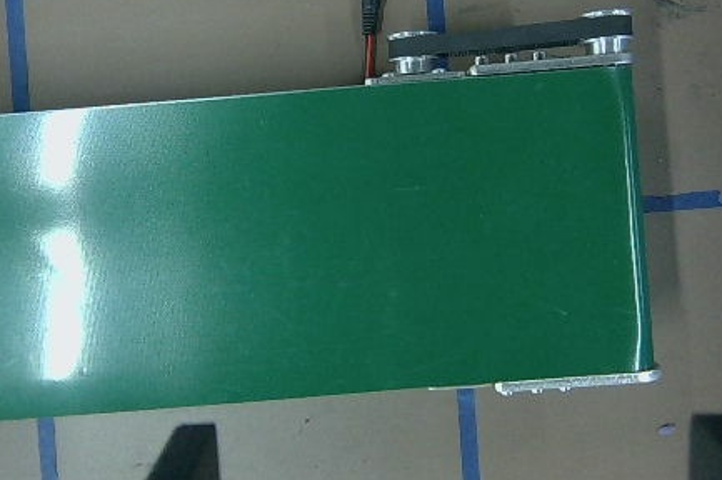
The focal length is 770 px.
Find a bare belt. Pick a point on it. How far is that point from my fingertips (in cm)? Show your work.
Where the fingertips would meet: pixel (448, 434), depth: about 16.0 cm
Bare belt: pixel (255, 252), depth: about 38.1 cm
Forward = object depth - fingertip depth = 38.1 - 16.0 = 22.1 cm
Right of the fingertips: about -8.0 cm
Down from the fingertips: about -0.7 cm
Total distance = sqrt(forward^2 + right^2 + down^2) = sqrt(22.1^2 + (-8.0)^2 + (-0.7)^2) = 23.5 cm
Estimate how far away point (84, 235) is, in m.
0.38
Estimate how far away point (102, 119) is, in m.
0.38
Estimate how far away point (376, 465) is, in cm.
44.6
